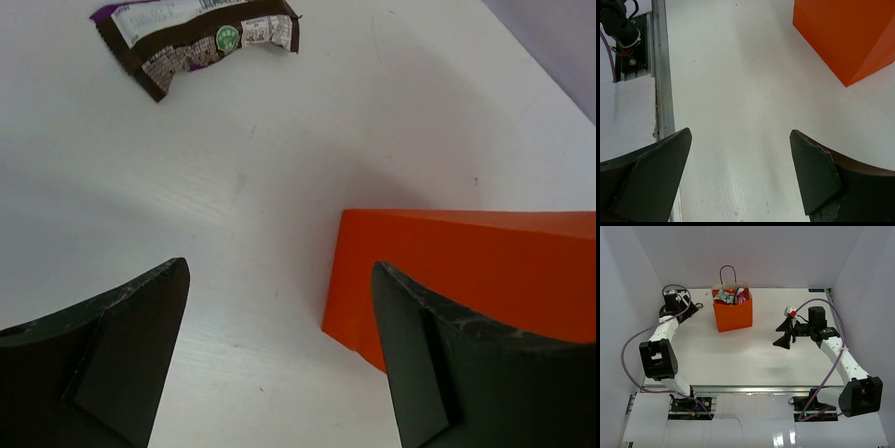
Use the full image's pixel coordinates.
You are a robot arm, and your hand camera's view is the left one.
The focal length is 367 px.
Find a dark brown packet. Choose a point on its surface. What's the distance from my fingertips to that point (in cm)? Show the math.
Where the fingertips would meet: pixel (277, 268), depth ≈ 14.9 cm
Dark brown packet: pixel (196, 37), depth ≈ 23.4 cm
Ahead = object depth - fingertip depth = 23.4 - 14.9 = 8.5 cm
Right of the fingertips ≈ -5.6 cm
Down from the fingertips ≈ -13.9 cm
Distance = sqrt(ahead^2 + right^2 + down^2) = sqrt(8.5^2 + (-5.6)^2 + (-13.9)^2) = 17.2 cm
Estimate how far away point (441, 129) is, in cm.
36.8
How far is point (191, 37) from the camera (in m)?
0.232
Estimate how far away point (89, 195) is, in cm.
23.5
